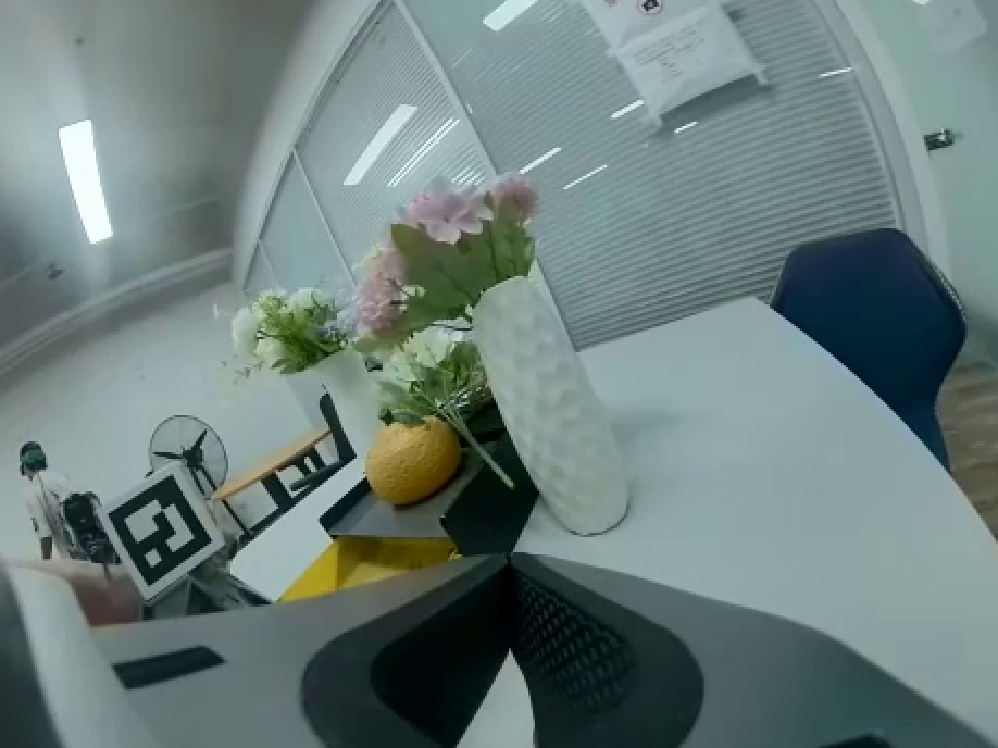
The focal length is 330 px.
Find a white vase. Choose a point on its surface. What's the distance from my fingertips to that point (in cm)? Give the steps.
Where the fingertips would meet: at (491, 548), depth ≈ 10.7 cm
White vase: at (549, 405), depth ≈ 21.8 cm
Ahead = object depth − fingertip depth = 21.8 − 10.7 = 11.1 cm
Right of the fingertips ≈ 3.2 cm
Down from the fingertips ≈ -4.5 cm
Distance = √(ahead² + right² + down²) = √(11.1² + 3.2² + (-4.5)²) = 12.4 cm
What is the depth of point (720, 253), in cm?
79.9
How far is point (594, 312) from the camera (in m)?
1.097
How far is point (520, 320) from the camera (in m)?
0.211
